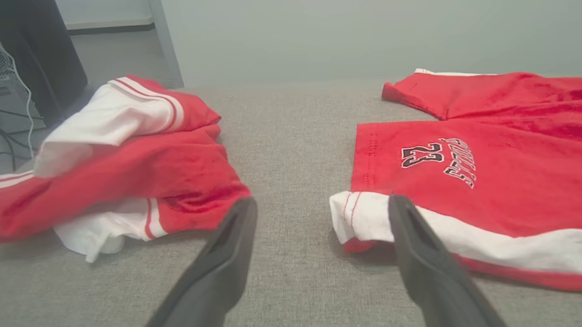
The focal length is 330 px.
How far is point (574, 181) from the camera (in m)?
0.24
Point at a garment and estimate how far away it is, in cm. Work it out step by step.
Position in the image: (131, 178)
Edges: (80, 111), (117, 250)
Size in the image = √((117 - 80)² + (250 - 111)²) = 144 px
Actual size ≈ 9.6 cm
Distance from the camera = focal length · actual size / size in the image = 330 · 9.6 / 144 = 22.0 cm
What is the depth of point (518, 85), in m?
0.38
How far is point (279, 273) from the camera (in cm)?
20.4
